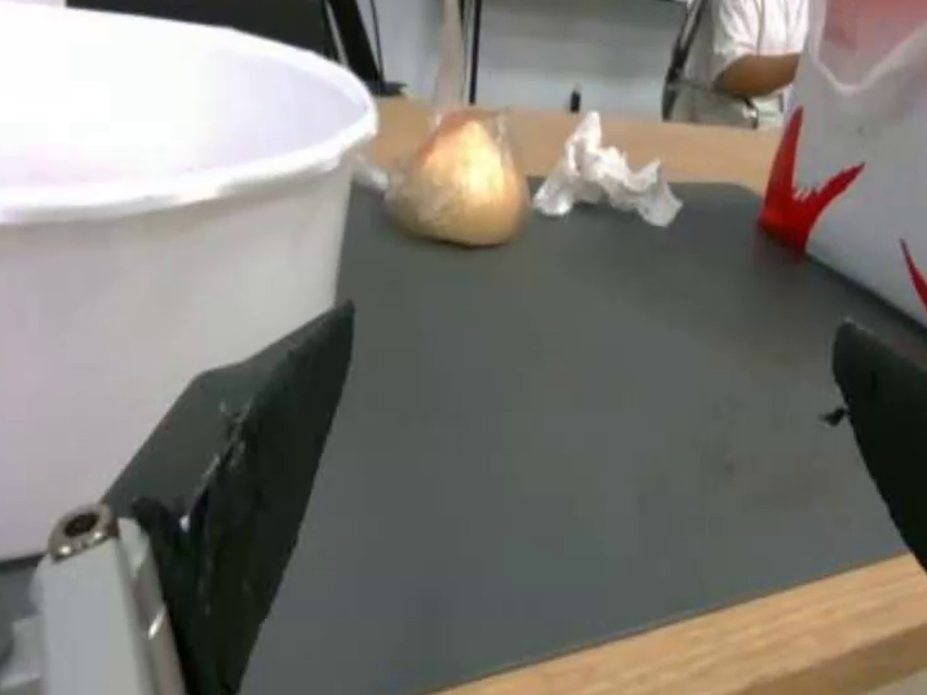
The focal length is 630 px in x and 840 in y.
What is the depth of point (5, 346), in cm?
15.2
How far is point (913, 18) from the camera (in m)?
0.354
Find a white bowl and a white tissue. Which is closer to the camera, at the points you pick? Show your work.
White bowl: at (128, 128), depth ≈ 30.6 cm
White tissue: at (593, 169), depth ≈ 49.9 cm
Comparison: 30.6 < 49.9
Closer: white bowl
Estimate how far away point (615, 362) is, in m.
0.331
